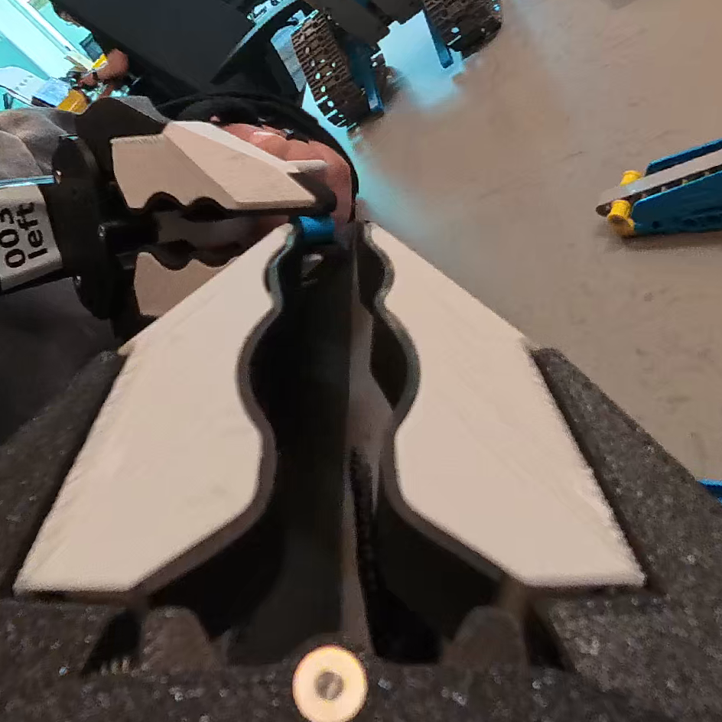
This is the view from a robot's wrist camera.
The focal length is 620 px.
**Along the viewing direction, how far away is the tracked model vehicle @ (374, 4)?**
~17.6 in.

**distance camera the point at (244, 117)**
~8.5 in.

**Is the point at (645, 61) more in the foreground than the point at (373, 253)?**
No.

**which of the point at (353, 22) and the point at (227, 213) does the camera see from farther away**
The point at (353, 22).

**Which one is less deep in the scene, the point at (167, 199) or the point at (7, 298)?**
The point at (167, 199).

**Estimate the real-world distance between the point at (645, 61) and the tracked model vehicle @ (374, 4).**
~9.1 in.

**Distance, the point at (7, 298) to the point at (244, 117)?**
~6.9 in.

